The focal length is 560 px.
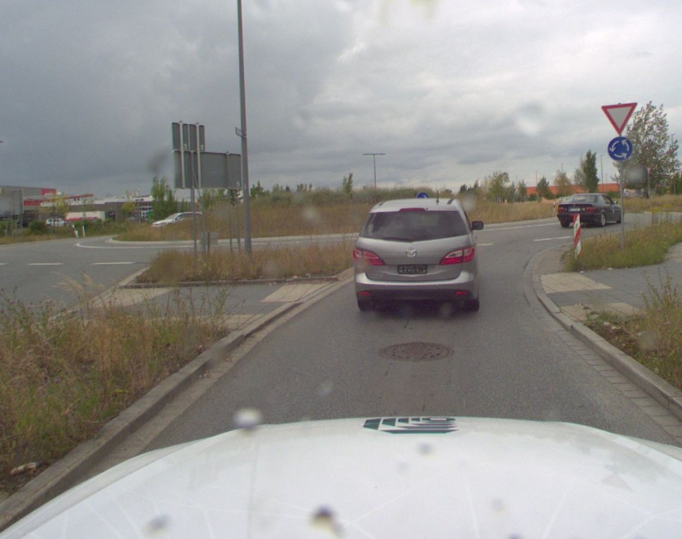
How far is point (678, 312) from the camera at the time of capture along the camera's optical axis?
5.47 m

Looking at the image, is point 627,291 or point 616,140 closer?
point 627,291

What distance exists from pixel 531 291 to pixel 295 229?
15630 mm

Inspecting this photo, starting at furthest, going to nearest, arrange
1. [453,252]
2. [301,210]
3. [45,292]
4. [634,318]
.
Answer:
[301,210]
[45,292]
[453,252]
[634,318]

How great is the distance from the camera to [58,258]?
21.4 metres

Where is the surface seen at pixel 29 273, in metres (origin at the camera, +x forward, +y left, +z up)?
(16.49, 8.37, -0.03)

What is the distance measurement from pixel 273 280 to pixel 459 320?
513 centimetres

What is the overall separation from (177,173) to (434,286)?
27.9 feet

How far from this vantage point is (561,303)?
770 cm

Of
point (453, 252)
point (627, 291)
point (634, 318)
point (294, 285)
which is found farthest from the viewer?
point (294, 285)

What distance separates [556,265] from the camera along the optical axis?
38.9 feet

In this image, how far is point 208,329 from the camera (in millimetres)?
6559

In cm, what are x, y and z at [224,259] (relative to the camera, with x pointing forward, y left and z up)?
(1216, 237, 23)

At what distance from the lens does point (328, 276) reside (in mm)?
11338

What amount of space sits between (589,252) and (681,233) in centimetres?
465

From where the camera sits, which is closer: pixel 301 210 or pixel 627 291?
pixel 627 291

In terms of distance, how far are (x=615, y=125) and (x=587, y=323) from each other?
8.35 metres

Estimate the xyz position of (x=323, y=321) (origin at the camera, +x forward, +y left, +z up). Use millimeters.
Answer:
(7662, 197, -658)

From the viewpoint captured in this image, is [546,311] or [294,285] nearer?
[546,311]

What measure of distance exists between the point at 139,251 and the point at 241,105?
1108cm

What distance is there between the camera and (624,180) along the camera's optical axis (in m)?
56.9

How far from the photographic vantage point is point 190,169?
13.7m

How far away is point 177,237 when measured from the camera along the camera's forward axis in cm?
2777
